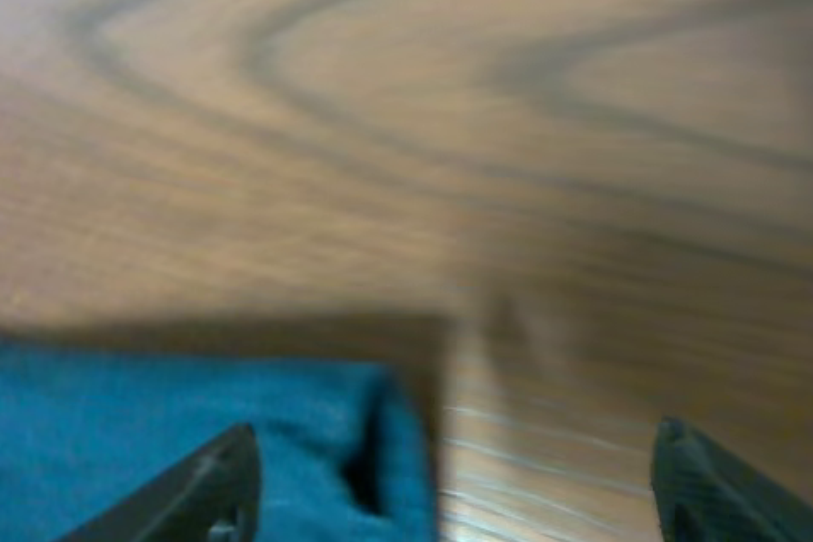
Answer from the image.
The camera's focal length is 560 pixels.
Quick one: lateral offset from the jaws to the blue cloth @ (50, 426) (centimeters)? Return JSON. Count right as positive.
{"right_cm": -14.2}

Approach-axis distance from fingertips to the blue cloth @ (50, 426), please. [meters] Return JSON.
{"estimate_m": 0.078}

